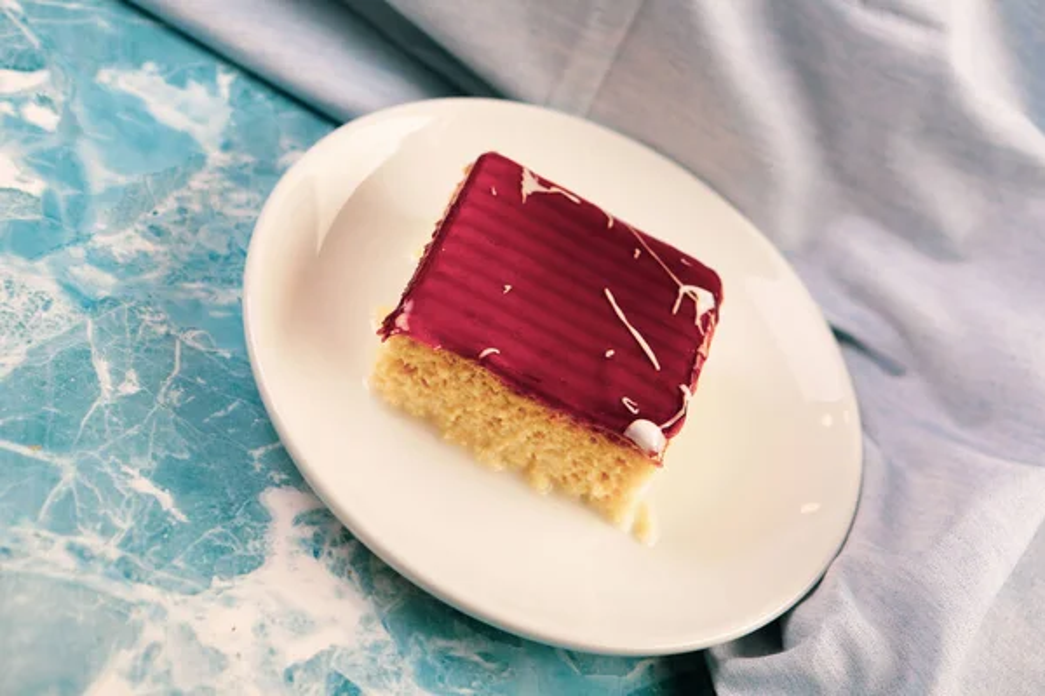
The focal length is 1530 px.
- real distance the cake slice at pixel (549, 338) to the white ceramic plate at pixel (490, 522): 1.9 in.
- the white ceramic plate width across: 6.9 in.
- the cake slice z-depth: 15.4 in.
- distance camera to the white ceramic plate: 15.0 in.
